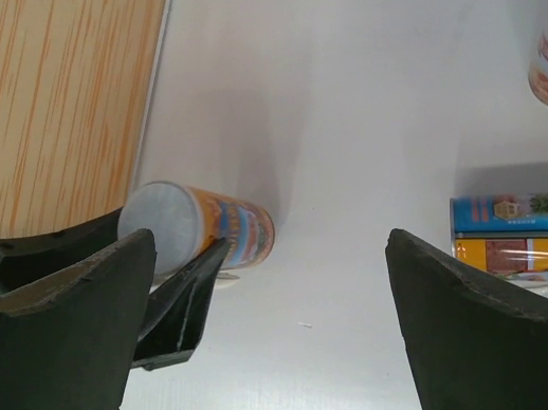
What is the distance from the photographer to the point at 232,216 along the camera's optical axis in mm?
321

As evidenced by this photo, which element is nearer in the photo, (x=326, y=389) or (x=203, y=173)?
(x=326, y=389)

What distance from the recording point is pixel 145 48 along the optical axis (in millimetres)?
497

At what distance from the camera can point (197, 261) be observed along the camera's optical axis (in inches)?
10.75

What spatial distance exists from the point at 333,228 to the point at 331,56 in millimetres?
179

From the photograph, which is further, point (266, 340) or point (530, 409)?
point (266, 340)

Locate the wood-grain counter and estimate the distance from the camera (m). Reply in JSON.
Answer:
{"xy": [38, 74], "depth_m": 0.379}

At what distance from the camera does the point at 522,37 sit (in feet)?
1.154

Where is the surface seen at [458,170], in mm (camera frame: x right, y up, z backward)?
(163, 31, -363)

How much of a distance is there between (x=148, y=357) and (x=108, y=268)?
0.517ft

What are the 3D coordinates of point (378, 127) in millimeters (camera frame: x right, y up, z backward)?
(101, 75, -397)

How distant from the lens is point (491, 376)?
8.1 centimetres

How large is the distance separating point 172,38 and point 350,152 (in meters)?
0.281

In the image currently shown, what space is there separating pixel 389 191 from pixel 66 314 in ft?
1.112

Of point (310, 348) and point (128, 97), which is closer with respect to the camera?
point (310, 348)

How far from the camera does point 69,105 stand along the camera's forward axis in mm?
411

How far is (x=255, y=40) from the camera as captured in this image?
46.5 centimetres

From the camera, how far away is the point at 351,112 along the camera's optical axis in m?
0.409
